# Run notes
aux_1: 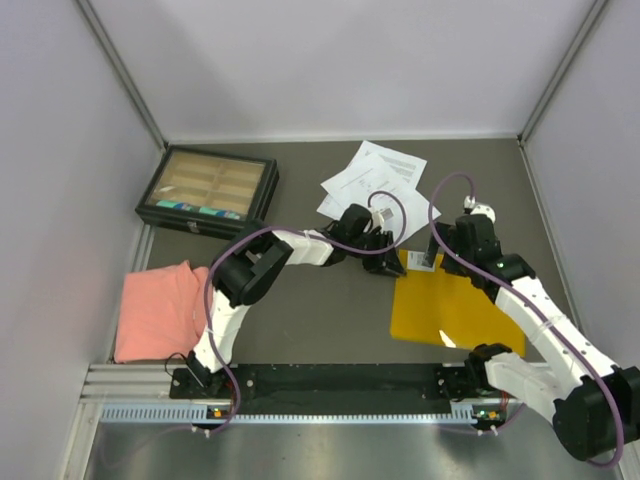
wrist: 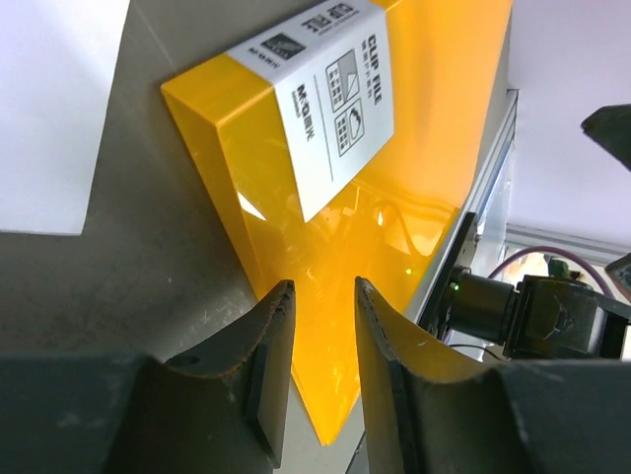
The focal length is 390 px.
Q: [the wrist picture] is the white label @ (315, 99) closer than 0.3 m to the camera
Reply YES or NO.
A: YES
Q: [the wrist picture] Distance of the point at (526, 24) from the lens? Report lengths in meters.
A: 0.439 m
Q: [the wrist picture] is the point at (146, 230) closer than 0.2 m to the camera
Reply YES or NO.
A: YES
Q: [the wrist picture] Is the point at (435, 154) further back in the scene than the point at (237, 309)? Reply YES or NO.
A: YES
